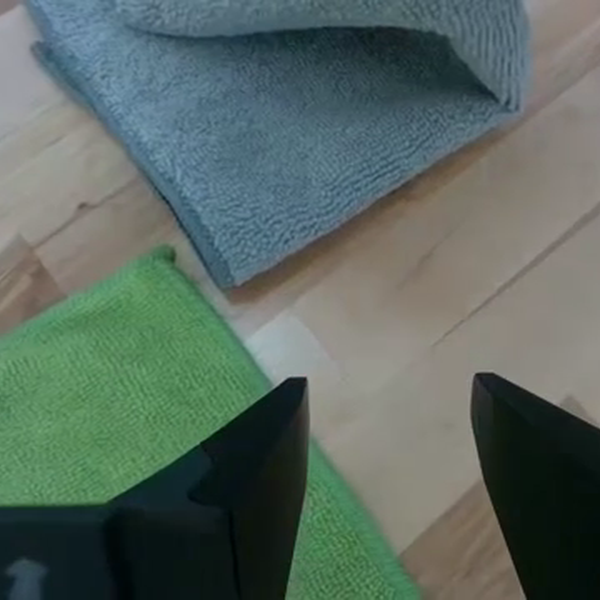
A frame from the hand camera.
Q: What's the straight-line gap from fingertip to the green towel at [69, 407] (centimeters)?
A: 12.2
